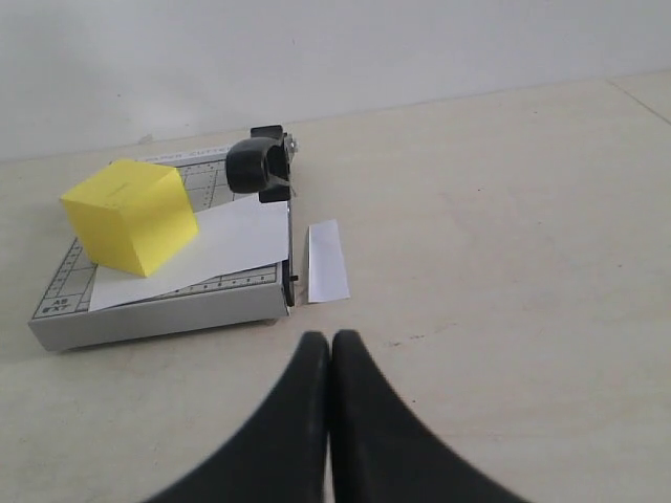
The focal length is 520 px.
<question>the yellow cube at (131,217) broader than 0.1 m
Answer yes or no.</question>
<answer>no</answer>
